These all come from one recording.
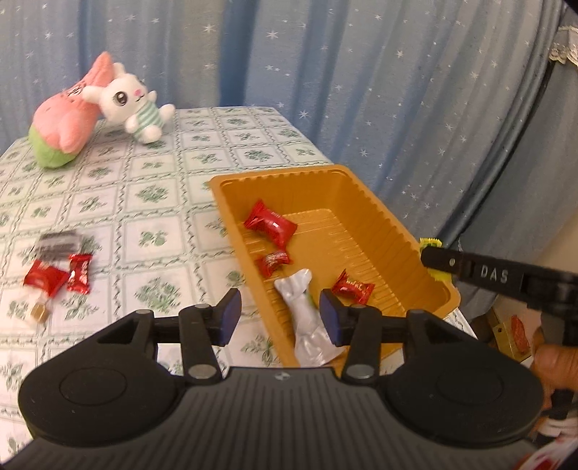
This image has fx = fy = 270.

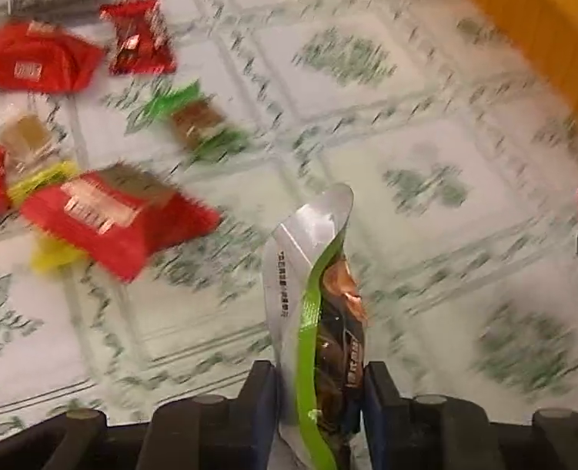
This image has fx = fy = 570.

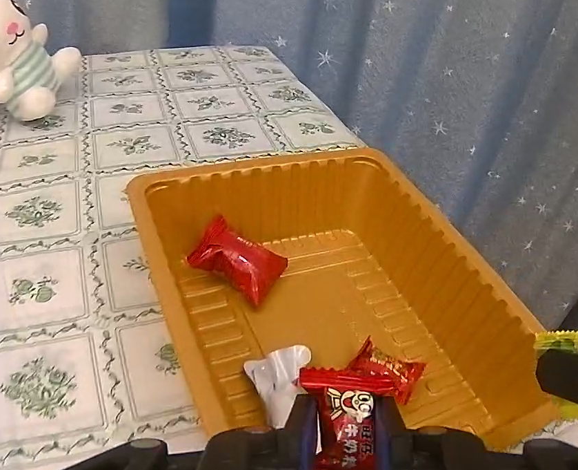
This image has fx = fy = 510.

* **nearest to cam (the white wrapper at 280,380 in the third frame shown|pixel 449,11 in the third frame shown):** The white wrapper at 280,380 in the third frame shown
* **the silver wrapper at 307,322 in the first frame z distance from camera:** 251 mm
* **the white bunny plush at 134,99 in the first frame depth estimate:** 413 mm
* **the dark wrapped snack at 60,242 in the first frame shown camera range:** 260 mm
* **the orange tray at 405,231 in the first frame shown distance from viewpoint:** 318 mm
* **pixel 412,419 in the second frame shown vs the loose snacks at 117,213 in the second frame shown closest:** Pixel 412,419 in the second frame shown
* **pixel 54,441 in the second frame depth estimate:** 88 mm
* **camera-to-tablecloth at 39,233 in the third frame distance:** 389 mm
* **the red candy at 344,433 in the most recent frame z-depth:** 136 mm
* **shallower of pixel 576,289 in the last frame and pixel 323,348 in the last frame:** Pixel 323,348 in the last frame
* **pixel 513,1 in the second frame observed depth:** 296 mm
